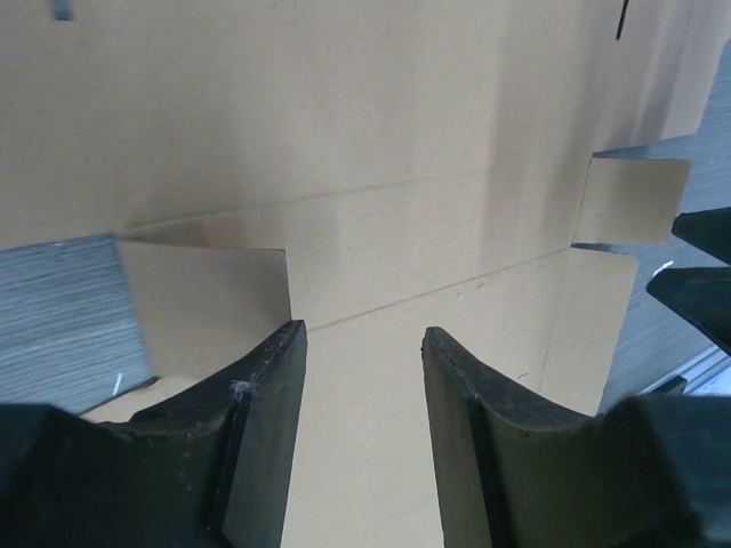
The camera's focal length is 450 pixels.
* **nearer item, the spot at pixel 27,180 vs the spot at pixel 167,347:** spot at pixel 27,180
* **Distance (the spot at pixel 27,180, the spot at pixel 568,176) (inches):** 10.2
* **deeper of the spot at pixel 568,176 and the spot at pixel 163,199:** spot at pixel 568,176
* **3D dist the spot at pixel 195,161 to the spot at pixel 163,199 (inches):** 0.7
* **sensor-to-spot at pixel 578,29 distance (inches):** 8.8
